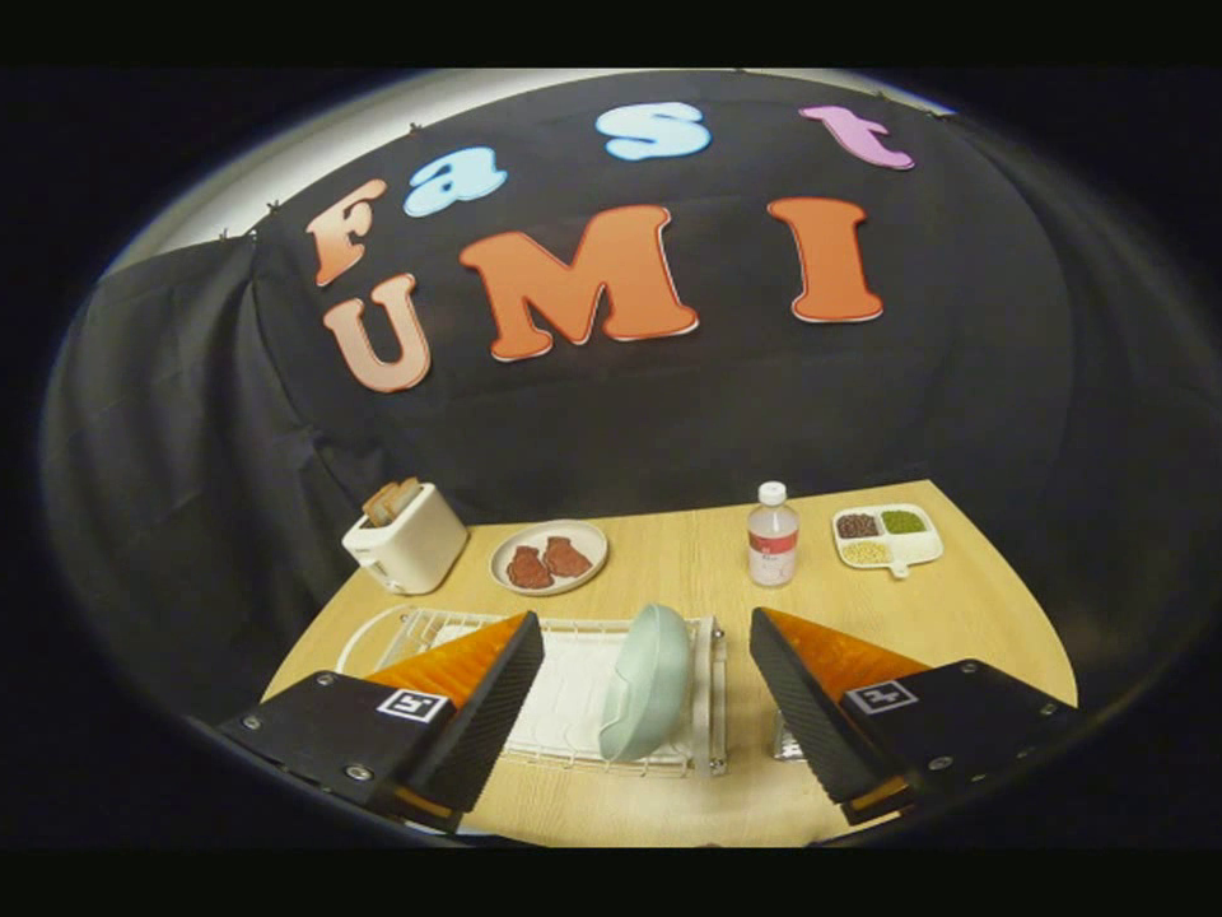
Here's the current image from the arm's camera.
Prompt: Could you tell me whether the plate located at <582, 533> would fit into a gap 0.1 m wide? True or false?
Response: false

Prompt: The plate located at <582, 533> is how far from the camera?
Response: Around 0.693 m.

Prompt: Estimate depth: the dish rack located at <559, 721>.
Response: The dish rack located at <559, 721> sits about 0.396 m away.

